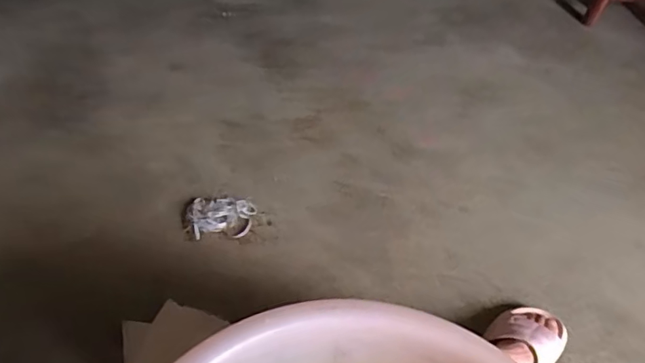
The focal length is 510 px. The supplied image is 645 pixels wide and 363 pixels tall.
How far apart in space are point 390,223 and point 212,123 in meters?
0.494

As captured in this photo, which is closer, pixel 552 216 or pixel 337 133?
pixel 552 216

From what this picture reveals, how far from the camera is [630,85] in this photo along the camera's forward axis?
4.573 ft

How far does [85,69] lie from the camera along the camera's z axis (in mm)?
1253

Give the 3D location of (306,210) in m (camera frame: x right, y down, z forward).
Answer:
(-0.033, 0.058, 1.033)

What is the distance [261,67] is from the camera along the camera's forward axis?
1302mm

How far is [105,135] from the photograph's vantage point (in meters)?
1.104

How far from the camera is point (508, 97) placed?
1281mm

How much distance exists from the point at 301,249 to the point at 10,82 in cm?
82.8

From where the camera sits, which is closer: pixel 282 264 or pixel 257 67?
pixel 282 264

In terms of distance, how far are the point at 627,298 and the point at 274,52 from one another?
3.221 feet

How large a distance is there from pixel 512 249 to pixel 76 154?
2.964ft

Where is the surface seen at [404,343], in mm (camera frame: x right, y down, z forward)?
(69, 137, 433)

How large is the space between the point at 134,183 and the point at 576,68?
3.885ft

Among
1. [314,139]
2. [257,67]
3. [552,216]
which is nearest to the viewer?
[552,216]

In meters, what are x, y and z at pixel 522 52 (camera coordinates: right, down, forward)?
(0.559, -0.360, 1.425)

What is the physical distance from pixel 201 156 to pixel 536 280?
724mm

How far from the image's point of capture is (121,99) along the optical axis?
1231 millimetres

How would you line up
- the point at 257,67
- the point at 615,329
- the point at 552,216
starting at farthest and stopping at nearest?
the point at 257,67
the point at 552,216
the point at 615,329

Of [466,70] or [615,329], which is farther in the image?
[466,70]

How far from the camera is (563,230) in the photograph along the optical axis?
3.366 ft

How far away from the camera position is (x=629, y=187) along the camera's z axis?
111.2 cm

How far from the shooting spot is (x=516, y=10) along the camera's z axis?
1.547 meters
